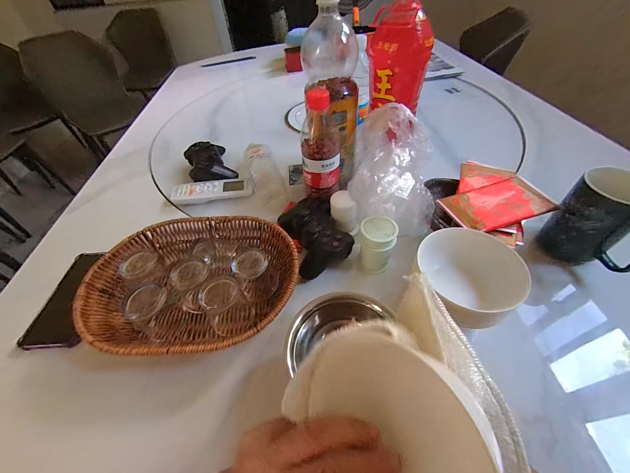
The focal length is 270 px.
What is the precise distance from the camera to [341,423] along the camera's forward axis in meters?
0.17

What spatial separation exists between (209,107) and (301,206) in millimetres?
693

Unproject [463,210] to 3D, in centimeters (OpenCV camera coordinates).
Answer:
(20.4, -3.6, 36.9)

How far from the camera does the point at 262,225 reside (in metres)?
0.41

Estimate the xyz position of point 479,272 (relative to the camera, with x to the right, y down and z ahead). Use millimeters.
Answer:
(199, 43, 325)

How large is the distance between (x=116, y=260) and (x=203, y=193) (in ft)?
0.69

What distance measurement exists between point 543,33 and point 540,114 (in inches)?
41.52

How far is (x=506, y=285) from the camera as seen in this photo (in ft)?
1.01

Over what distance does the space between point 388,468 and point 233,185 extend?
1.686 feet

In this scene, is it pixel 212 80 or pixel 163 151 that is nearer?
pixel 163 151

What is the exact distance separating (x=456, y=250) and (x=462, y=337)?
182mm

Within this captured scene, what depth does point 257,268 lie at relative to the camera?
340mm

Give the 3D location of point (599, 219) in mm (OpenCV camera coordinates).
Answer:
(358, -22, 338)

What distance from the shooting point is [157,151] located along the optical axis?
70.6 centimetres

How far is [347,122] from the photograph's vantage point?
0.45m

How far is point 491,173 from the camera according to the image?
431 mm

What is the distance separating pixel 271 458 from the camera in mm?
163

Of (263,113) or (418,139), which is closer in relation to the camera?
(418,139)

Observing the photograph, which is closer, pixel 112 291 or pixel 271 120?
pixel 112 291

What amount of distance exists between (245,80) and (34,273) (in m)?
1.01

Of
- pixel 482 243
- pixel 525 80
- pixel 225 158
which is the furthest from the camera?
pixel 525 80

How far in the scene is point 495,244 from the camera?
31.7 cm

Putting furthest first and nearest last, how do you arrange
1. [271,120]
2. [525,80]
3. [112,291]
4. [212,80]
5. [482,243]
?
[525,80]
[212,80]
[271,120]
[112,291]
[482,243]
